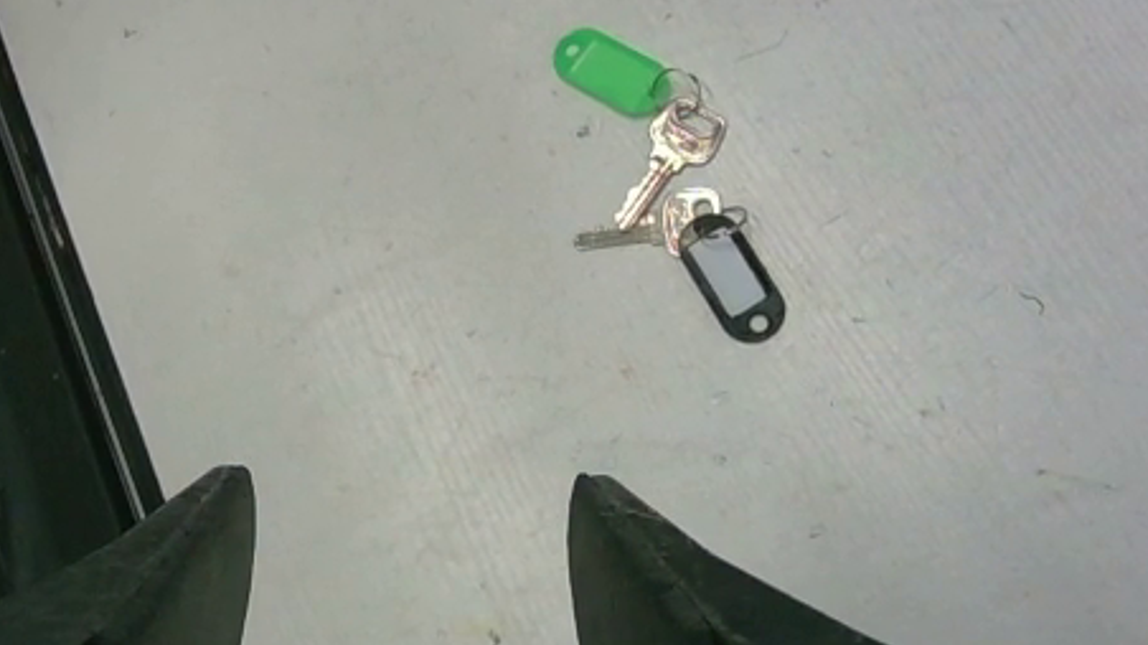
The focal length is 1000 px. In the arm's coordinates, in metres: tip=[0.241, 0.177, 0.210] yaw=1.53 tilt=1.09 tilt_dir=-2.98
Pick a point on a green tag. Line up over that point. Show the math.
Green tag: at (595, 64)
Spot straight below the gripper: (639, 534)
Error right in the image ~ -0.010 m
Error up in the image ~ 0.175 m
Image right, in the arm's axes = (cos(yaw), sin(yaw)) = (cos(1.53), sin(1.53)) = (0.041, 0.999)
Image up, in the arm's axes = (-sin(yaw), cos(yaw)) = (-0.999, 0.041)
Move = error right * image right + error up * image up = -0.010 * (0.041, 0.999) + 0.175 * (-0.999, 0.041) = (-0.175, -0.003) m
Goal = tip + move = (0.241, 0.177) + (-0.175, -0.003) = (0.066, 0.174) m
Length of the move = sqrt((-0.175)**2 + (-0.003)**2) = 0.175 m
Lined up already (within 0.02 m)? 0.175 >= 0.02, so no
